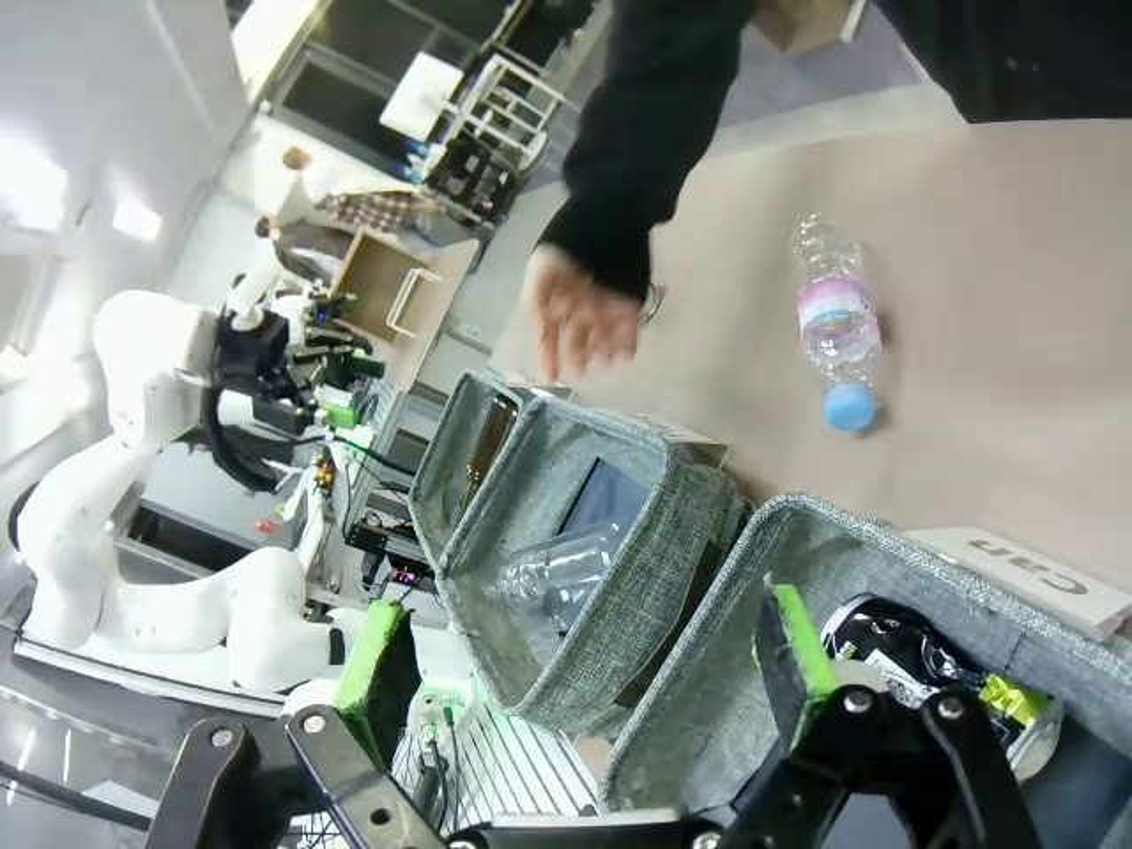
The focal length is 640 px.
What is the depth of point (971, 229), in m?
0.36
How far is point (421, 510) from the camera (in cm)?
89.1
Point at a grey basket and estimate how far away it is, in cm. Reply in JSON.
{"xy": [556, 681], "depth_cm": 39.9}
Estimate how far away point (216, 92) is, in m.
3.73
